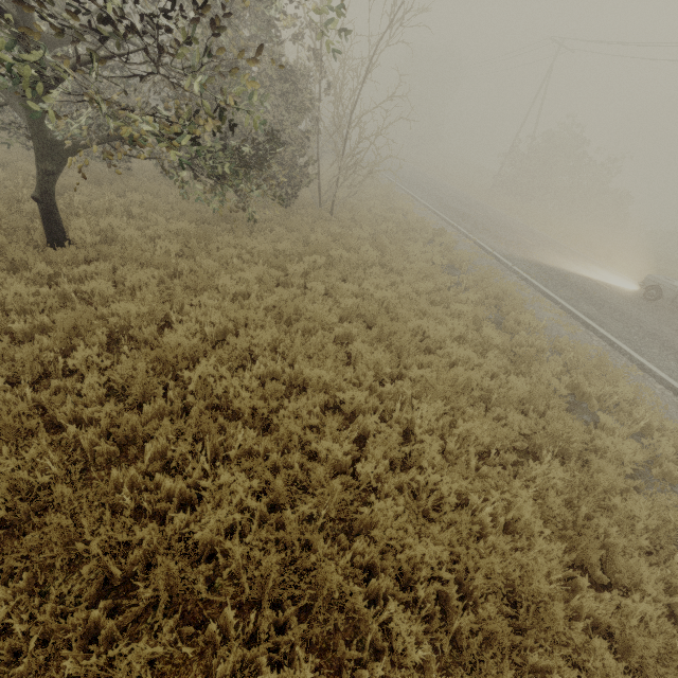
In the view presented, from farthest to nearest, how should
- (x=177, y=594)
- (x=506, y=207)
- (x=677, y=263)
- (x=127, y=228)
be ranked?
(x=506, y=207)
(x=677, y=263)
(x=127, y=228)
(x=177, y=594)

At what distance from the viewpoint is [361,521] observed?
3.96 meters

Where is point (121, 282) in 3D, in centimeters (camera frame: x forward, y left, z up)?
(711, 456, 119)

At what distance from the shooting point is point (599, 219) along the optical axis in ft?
100

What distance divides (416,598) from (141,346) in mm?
5250

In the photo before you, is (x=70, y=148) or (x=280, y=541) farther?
(x=70, y=148)

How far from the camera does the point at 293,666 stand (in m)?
2.90

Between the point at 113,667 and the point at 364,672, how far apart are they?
2.06 m

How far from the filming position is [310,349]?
6.50 meters

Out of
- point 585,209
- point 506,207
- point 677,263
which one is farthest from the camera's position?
point 585,209

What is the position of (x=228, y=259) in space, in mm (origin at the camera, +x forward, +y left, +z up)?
(8805, 2875, 2077)

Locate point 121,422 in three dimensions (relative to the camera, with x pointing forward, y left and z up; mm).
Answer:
(4250, 2729, -1043)

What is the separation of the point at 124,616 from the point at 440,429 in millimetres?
4286

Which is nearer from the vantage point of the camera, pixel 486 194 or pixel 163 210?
pixel 163 210

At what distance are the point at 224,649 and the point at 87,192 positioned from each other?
1243cm

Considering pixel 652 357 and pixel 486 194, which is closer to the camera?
pixel 652 357

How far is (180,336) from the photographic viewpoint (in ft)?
19.0

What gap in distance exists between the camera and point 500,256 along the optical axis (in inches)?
573

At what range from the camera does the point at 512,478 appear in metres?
5.06

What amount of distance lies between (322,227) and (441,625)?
1149 cm

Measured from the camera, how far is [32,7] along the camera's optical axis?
144 inches

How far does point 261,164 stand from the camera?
362 inches
